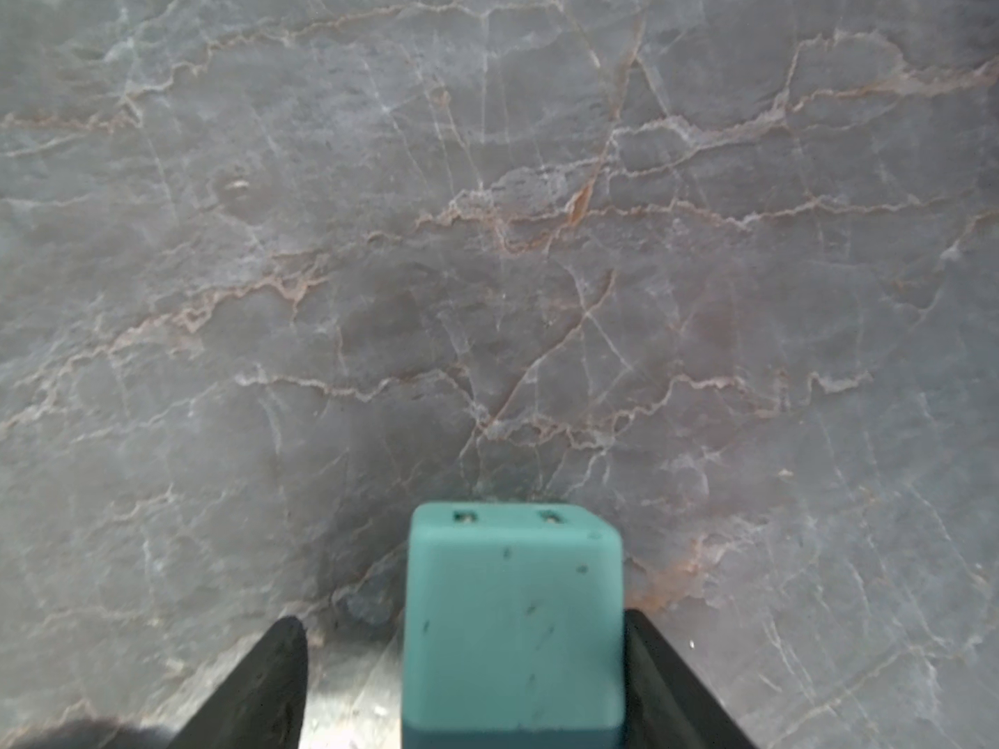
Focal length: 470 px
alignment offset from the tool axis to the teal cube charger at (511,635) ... 9 millimeters to the right / 17 millimeters up
